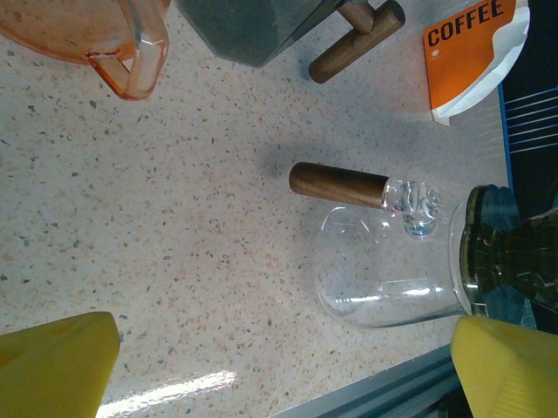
Q1. What's the depth to the orange COFFEE packet at [471, 43] (centimeters)?
A1. 41.4 centimeters

Q2. So how far is the orange COFFEE packet at [471, 43] from pixel [499, 222] (centimeters)?
A2. 32.4 centimeters

Q3. Which is the far one, pixel [89, 165] or pixel [41, 376]?
A3. pixel [89, 165]

Q4. From the camera's point of view, which is nearer: pixel [226, 18] or pixel [257, 179]?
A4. pixel [226, 18]

Q5. I'd like the distance from the camera to pixel [499, 222]. Give it in centimeters.
A5. 19.5 centimeters

